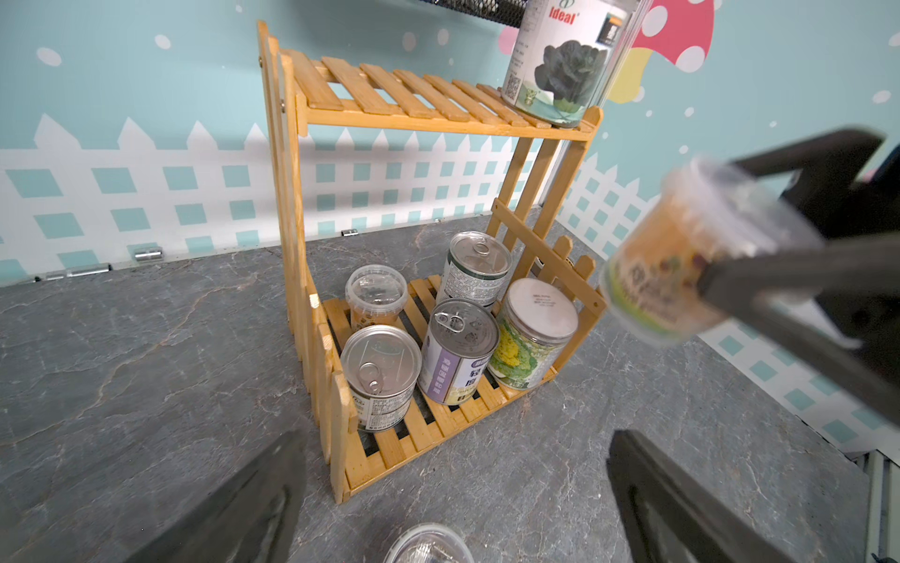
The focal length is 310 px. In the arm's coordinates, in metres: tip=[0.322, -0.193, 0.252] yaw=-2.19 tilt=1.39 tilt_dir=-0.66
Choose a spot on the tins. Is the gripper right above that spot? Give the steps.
Tins: at (378, 360)
Spot straight below the gripper: below the picture
Offset right in the picture ≈ -0.038 m
Offset up in the picture ≈ 0.143 m
Picture right, in the arm's axes = (cos(yaw), sin(yaw)) = (cos(-2.19), sin(-2.19)) = (-0.580, -0.814)
Picture up, in the arm's axes = (-sin(yaw), cos(yaw)) = (0.814, -0.580)
Move = offset right × picture right + offset up × picture up = -0.038 × (-0.580, -0.814) + 0.143 × (0.814, -0.580) = (0.138, -0.052) m
Goal = tip + move = (0.322, -0.193) + (0.138, -0.052) = (0.460, -0.245) m
Length of the move = √(0.138² + (-0.052)²) = 0.147 m
Lined up (within 0.02 m)? 0.147 ≥ 0.02, so no
